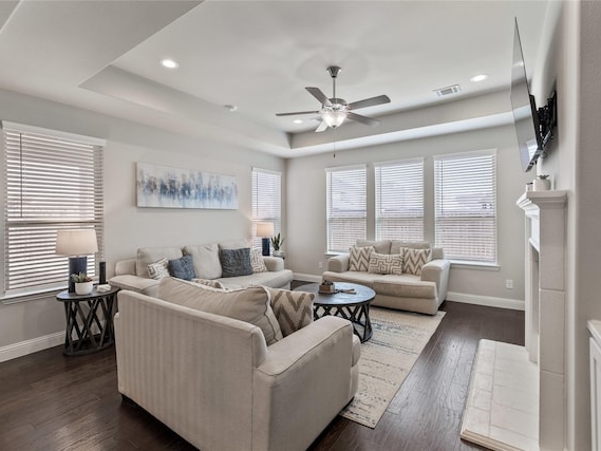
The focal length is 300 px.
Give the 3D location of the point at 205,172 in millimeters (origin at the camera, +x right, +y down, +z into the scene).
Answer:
(-1498, -837, 4784)

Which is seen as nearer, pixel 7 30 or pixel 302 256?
pixel 7 30

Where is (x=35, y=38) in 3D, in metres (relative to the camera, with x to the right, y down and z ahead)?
(-1.83, -1.29, 2.12)

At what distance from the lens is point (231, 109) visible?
4278 mm

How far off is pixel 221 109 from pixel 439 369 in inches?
161

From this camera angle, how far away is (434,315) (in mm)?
3906

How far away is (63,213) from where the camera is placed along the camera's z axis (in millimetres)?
3309

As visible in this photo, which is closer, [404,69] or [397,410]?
[397,410]

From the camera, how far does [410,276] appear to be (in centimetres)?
439

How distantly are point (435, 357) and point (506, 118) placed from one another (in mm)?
3215

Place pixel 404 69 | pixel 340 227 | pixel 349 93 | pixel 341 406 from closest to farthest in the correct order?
pixel 341 406 < pixel 404 69 < pixel 349 93 < pixel 340 227

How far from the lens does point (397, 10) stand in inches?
87.4

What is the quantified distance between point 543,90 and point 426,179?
2.44m

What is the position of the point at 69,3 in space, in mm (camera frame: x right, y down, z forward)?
(-1338, -1286, 1771)

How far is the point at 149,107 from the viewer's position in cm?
345

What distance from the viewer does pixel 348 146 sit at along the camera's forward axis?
5359 millimetres

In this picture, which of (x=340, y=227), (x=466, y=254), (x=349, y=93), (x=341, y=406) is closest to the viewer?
(x=341, y=406)

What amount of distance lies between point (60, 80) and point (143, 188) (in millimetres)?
1489

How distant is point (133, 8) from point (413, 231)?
4506mm

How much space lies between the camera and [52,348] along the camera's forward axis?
3.17 metres

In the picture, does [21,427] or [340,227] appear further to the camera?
[340,227]

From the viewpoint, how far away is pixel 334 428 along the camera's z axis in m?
1.86

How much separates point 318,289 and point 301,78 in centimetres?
239
